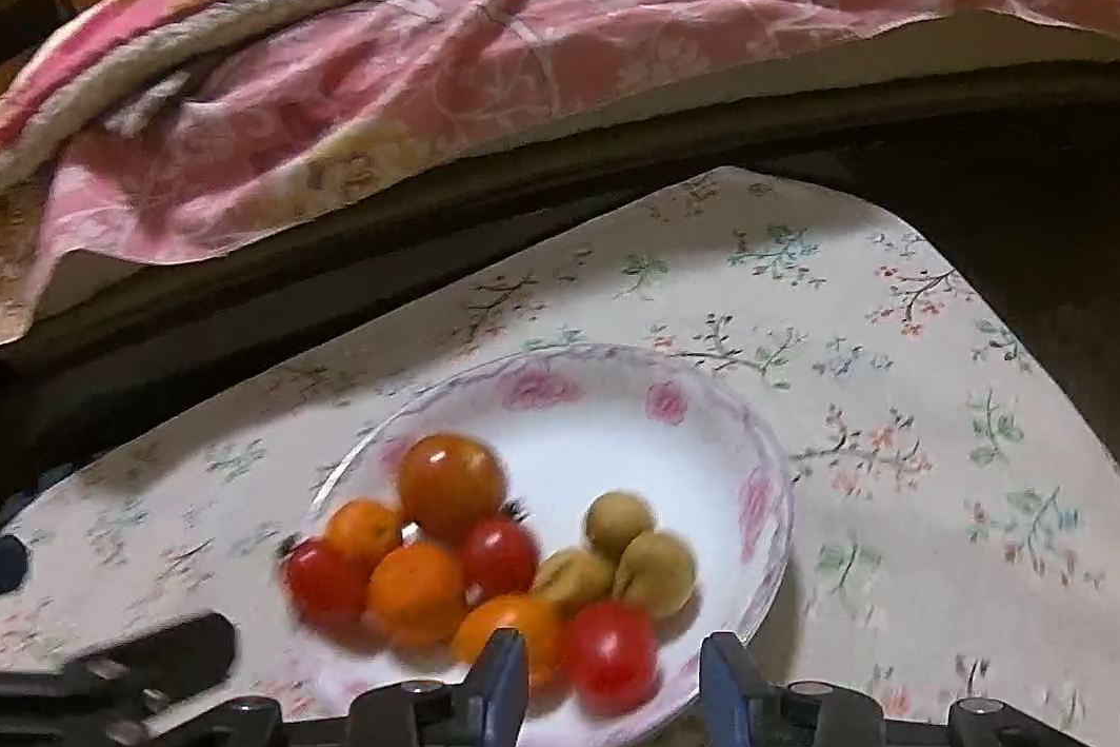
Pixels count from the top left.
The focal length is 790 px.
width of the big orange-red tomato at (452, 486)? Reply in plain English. The breadth of the big orange-red tomato at (452, 486) is about 4.1 centimeters.
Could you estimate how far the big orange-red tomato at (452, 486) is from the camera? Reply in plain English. Measured from the camera, the big orange-red tomato at (452, 486) is 28.0 centimeters away.
